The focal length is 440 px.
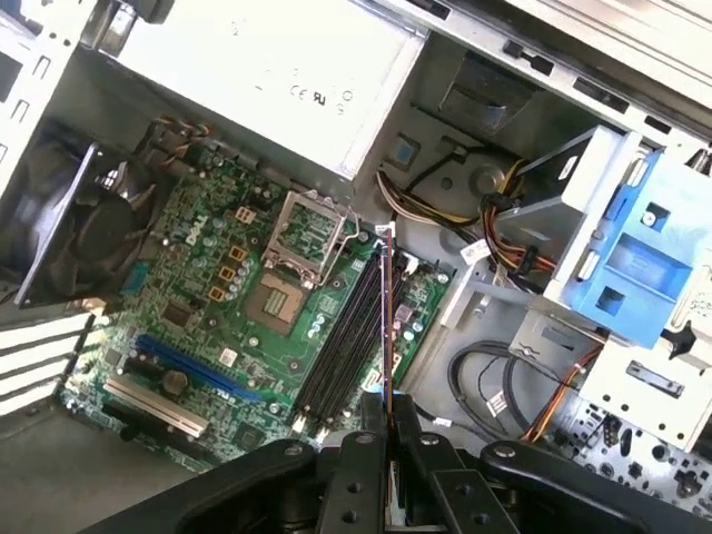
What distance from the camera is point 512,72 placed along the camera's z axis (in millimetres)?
206

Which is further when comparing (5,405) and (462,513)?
(5,405)

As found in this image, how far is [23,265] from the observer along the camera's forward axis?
22.1cm

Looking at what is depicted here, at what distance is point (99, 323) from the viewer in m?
0.36

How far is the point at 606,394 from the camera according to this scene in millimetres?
209

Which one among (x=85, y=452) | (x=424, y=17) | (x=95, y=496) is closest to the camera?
(x=424, y=17)

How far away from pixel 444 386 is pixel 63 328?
0.30 metres

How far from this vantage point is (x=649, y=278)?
0.667 feet

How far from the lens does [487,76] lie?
20.8 centimetres

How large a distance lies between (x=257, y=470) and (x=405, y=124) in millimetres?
316

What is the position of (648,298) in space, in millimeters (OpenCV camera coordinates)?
(133, 12, 199)

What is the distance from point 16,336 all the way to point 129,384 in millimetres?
96

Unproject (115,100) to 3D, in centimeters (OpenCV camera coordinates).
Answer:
(-13.6, -9.7, 24.5)

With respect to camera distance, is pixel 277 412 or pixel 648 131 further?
pixel 277 412

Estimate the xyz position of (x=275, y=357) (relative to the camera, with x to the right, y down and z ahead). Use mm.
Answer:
(-66, 69, 357)

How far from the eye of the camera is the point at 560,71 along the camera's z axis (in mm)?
199

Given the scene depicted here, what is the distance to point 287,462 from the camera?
4.04 inches

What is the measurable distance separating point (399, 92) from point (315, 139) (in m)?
0.05

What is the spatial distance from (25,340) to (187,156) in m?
0.17

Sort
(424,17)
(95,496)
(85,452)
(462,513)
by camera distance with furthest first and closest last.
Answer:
(85,452), (95,496), (424,17), (462,513)

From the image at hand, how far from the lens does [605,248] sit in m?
0.20

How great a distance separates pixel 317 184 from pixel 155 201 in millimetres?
111
